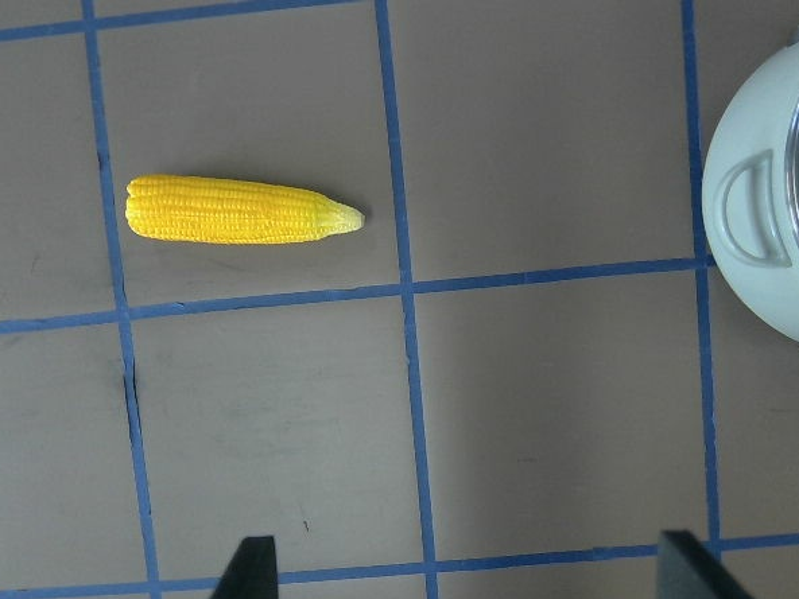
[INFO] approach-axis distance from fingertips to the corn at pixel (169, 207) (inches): 13
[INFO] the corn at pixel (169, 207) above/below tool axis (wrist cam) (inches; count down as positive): -4
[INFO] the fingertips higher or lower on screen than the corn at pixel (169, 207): lower
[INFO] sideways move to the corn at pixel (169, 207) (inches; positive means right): -8
